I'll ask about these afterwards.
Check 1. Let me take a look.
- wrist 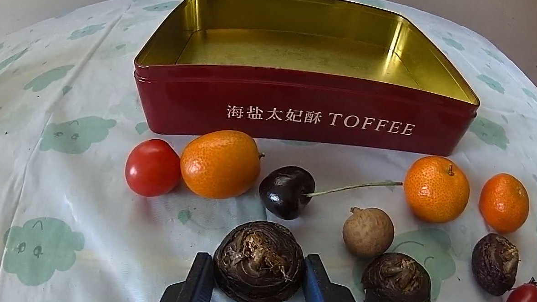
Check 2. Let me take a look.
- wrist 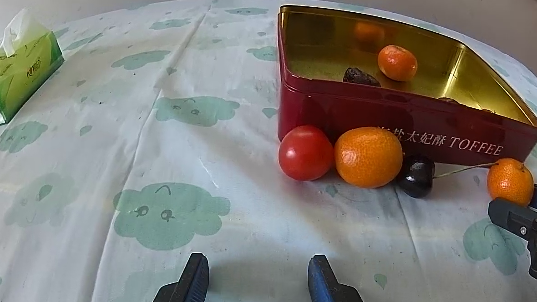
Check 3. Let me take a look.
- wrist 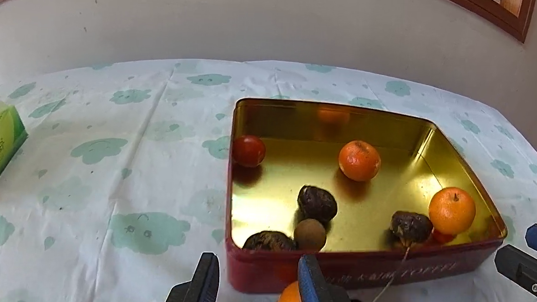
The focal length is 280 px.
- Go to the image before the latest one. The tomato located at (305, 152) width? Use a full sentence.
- The tomato located at (305, 152) is approximately 32 mm in width.
